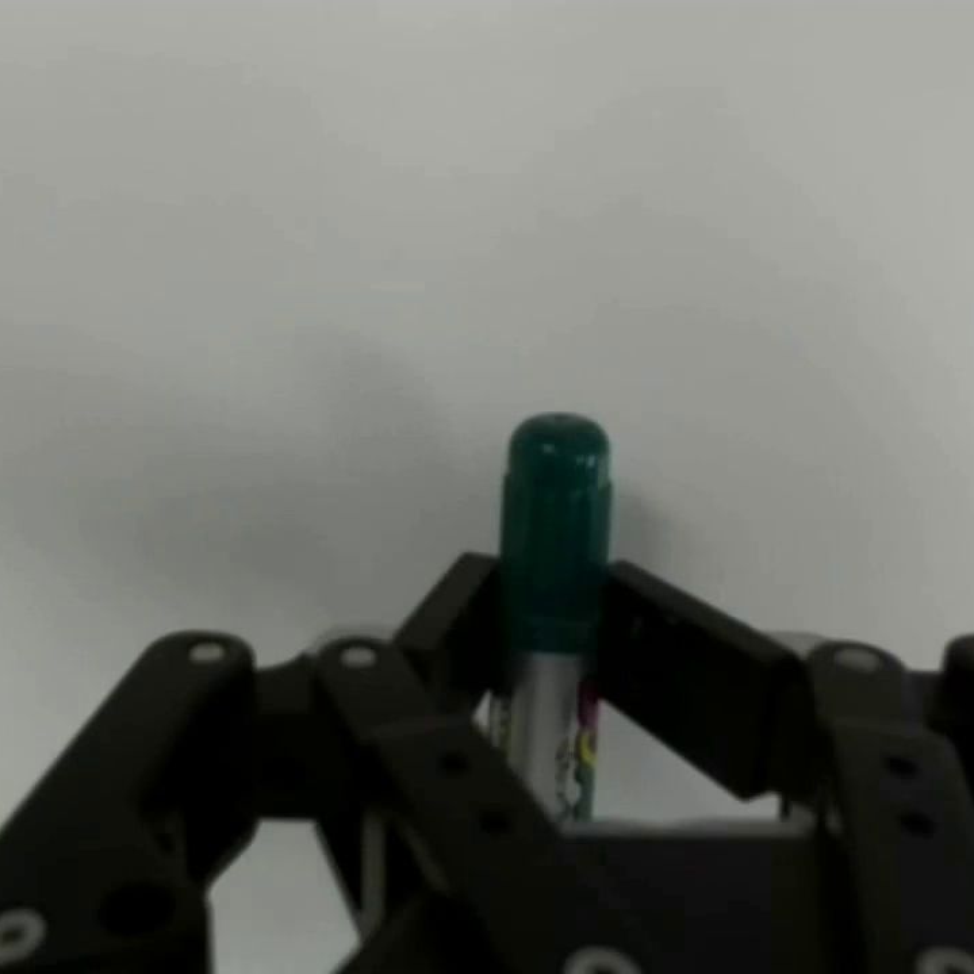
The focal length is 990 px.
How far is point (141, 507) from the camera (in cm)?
19.1
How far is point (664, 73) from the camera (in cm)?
16.9
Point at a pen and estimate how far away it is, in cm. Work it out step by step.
Pixel: (555, 529)
Endpoints: (504, 614), (599, 619)
Size in the image = sqrt((599 - 504)^2 + (619 - 614)^2) = 95 px
Actual size ≈ 1.4 cm
Distance = focal length * actual size / size in the image = 990 * 1.4 / 95 = 14.6 cm
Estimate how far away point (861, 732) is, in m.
0.100
